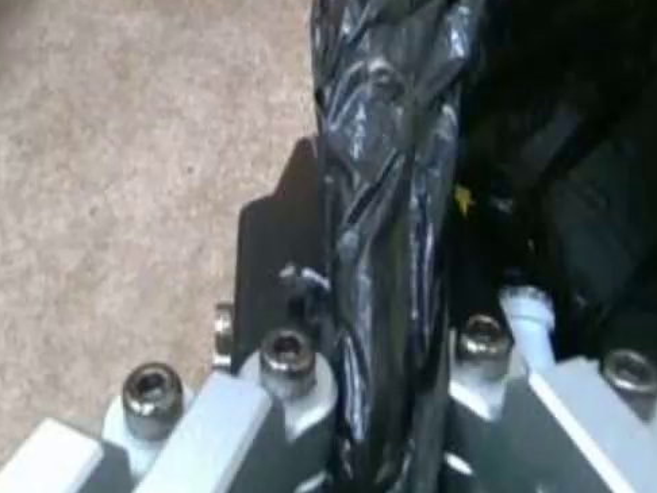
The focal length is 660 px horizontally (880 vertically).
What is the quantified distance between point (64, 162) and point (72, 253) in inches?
3.33

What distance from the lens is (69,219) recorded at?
0.523 meters

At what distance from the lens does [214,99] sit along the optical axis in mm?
605

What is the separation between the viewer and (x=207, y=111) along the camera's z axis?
596 mm

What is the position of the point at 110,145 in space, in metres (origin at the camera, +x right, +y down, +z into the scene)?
(-0.197, -0.068, 0.571)

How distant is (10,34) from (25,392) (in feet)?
1.143

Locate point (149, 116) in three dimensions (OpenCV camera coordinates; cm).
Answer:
(-16.7, -9.0, 59.2)

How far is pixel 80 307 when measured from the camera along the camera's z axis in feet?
1.571

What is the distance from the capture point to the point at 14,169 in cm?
55.1

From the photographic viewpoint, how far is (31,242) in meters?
0.508

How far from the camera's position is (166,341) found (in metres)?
0.466

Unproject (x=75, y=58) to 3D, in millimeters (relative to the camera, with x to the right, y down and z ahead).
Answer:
(-257, -143, 633)

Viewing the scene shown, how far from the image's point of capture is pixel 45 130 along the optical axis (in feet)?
1.893

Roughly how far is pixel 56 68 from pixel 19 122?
0.213 feet

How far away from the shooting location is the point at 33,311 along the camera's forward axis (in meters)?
0.474
